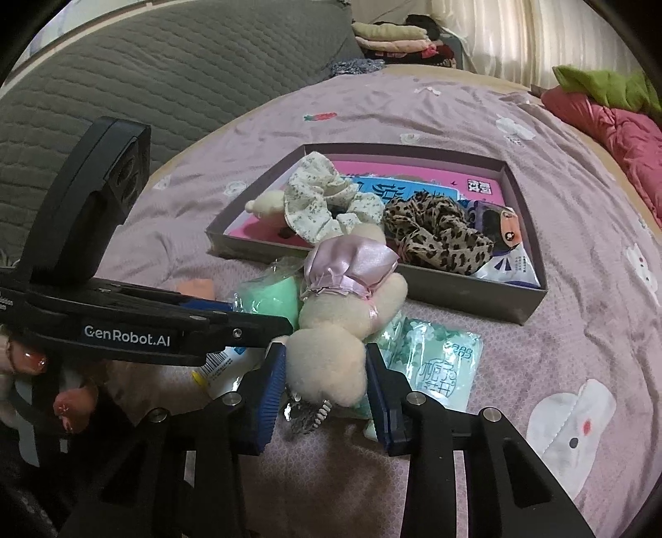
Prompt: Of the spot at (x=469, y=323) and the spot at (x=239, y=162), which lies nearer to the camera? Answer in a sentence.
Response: The closer one is the spot at (x=469, y=323).

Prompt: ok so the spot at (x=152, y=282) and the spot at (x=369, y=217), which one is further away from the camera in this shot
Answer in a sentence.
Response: The farther one is the spot at (x=152, y=282).

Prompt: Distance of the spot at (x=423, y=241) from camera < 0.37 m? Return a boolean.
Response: True

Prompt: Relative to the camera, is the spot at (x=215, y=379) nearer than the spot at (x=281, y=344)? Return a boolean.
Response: False

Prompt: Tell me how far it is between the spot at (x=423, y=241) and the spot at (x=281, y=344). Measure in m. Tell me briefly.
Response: Looks like 0.114 m.

